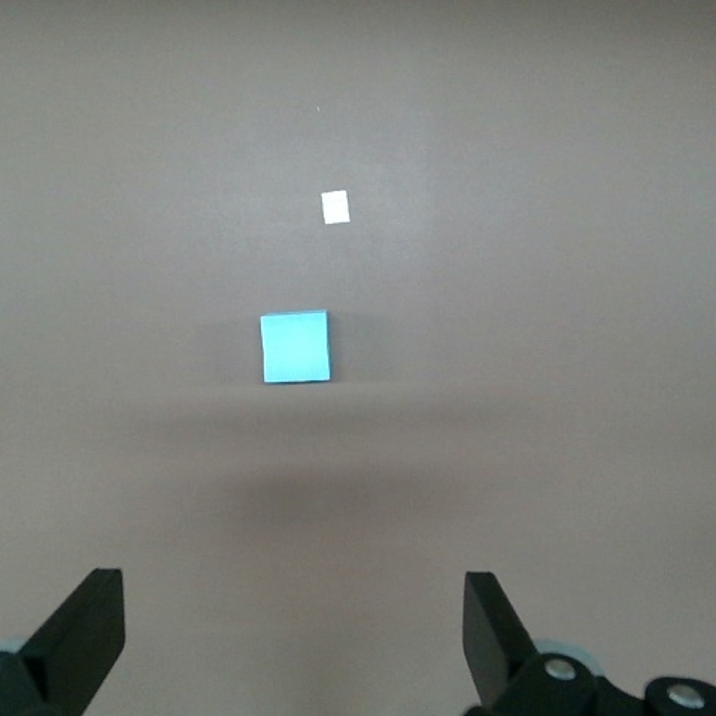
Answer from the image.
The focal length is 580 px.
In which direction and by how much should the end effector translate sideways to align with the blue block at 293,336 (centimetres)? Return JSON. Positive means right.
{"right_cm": -2.7}
